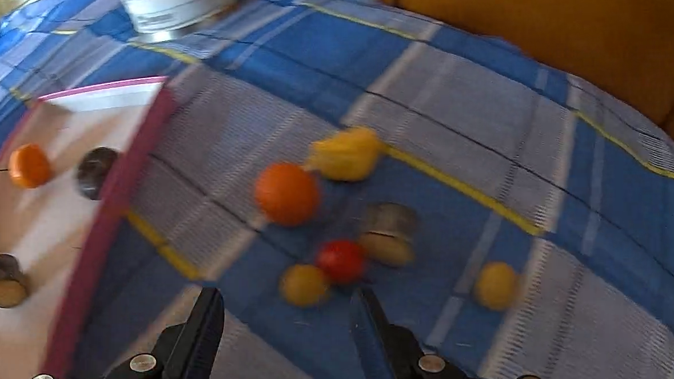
1. Ignoring left and right, is the tomato at column 339, row 258 up or down from the dark round fruit at column 92, row 172 in the picture?
A) down
B) up
A
2. If the robot picked up the dark round fruit at column 92, row 172, which horizontal direction would it need to carry it to reach the tomato at column 339, row 258?
A) left
B) right
B
3. Is the tomato at column 339, row 258 too wide to fit between the fingers when they open to 2 in?
A) No
B) Yes
A
